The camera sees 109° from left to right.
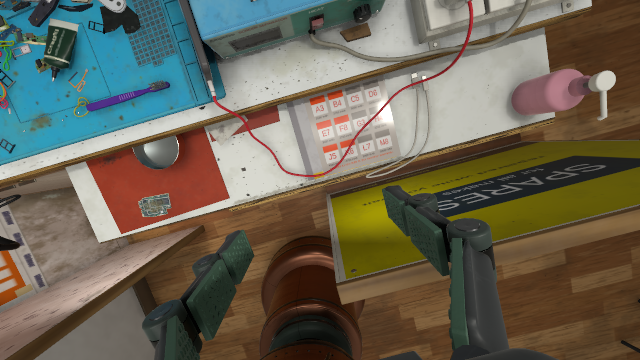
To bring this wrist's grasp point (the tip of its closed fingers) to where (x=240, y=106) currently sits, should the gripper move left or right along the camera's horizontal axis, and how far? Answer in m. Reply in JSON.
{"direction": "left", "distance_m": 0.136}

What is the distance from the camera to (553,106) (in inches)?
15.73

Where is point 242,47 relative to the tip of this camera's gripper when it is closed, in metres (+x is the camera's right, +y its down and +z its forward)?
(-0.118, -0.241, 0.190)

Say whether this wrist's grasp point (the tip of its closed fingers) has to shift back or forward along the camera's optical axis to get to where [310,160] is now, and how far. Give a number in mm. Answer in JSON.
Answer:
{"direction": "forward", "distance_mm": 317}

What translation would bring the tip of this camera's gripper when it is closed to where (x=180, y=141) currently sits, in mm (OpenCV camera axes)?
(-278, -113, 296)

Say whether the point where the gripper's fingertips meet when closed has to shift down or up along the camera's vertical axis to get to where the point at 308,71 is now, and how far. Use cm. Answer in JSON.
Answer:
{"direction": "up", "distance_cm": 22.1}

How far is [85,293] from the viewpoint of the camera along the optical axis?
0.710m

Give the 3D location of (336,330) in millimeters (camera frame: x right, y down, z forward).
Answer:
(56, 511, 782)

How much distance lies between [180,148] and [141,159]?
0.083 m

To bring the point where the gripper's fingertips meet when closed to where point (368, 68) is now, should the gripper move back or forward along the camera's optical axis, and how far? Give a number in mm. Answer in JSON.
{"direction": "forward", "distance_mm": 224}

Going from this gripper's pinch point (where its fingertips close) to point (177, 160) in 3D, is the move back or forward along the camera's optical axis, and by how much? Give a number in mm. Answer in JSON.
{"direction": "forward", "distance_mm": 301}

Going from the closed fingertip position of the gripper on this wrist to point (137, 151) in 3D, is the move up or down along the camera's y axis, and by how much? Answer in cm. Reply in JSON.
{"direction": "up", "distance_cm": 9.3}

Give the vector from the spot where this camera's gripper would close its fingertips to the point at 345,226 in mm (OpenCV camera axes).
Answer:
(79, 103, 523)

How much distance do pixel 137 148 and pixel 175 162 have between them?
0.080m

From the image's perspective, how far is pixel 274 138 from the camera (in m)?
0.483

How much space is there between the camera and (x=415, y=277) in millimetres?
414

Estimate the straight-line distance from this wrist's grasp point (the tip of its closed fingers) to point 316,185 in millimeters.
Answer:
333

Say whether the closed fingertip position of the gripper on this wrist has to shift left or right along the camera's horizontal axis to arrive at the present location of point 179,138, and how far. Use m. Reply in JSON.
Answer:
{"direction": "left", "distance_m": 0.280}

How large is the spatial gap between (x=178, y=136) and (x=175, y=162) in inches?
2.08

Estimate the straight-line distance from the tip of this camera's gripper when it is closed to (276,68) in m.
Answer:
0.326
